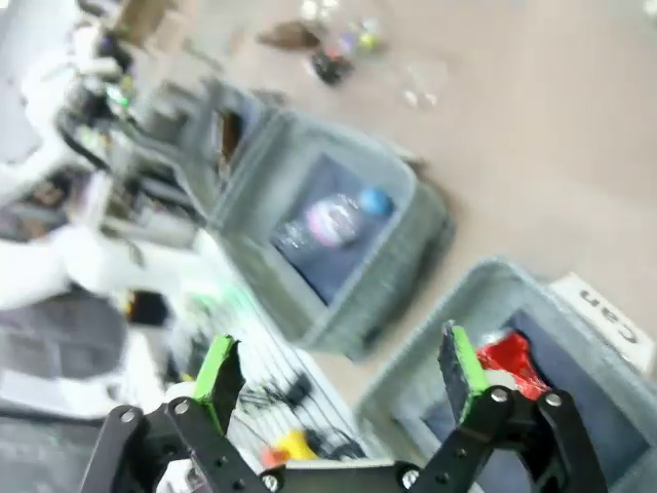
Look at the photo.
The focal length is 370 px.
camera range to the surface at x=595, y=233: 29 cm.
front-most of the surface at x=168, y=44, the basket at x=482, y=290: The basket at x=482, y=290.
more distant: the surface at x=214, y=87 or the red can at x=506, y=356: The surface at x=214, y=87.
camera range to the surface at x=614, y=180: 28 cm.
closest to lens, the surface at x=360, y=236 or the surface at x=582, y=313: The surface at x=582, y=313.
